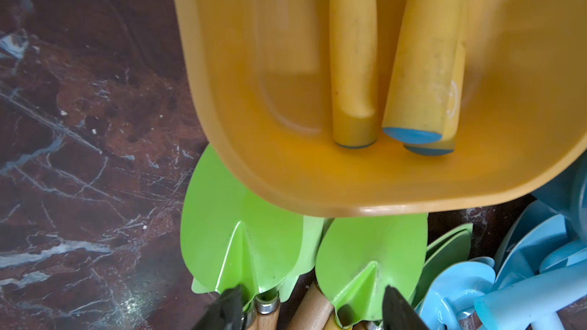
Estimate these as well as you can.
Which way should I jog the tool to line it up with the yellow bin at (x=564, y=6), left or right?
right
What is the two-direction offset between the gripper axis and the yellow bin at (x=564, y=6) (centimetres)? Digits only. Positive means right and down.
(11.6, -9.8)
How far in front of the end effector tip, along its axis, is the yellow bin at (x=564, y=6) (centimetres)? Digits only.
6.7
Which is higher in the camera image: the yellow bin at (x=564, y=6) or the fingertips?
the yellow bin at (x=564, y=6)
